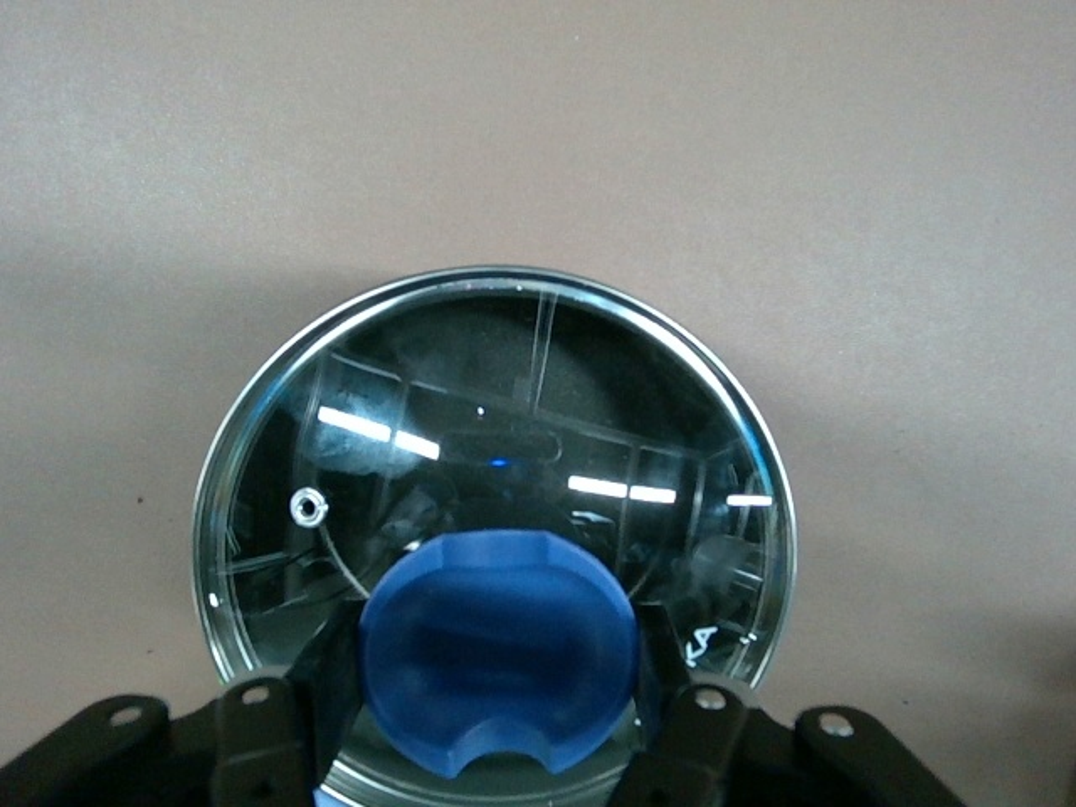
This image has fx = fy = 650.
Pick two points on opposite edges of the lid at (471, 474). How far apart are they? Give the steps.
True size ≈ 16.2 cm
Edge pixels: (204, 472), (784, 478)
Apparent size = sqrt((784 - 204)^2 + (478 - 472)^2) = 580 px
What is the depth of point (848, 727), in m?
0.103
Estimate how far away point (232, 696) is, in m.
0.111
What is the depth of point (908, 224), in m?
0.261
